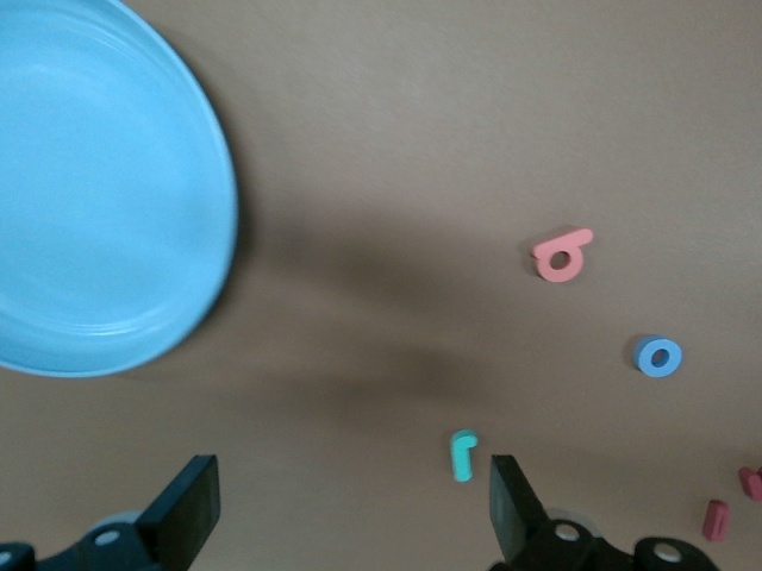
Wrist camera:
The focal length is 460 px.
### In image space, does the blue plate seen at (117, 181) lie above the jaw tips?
Yes.

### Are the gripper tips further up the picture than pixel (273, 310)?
No.

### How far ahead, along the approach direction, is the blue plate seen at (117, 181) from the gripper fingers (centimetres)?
Roughly 8.3 cm ahead of the tips.

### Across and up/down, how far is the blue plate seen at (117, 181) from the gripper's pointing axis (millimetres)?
Shift 128 mm left and 112 mm up.

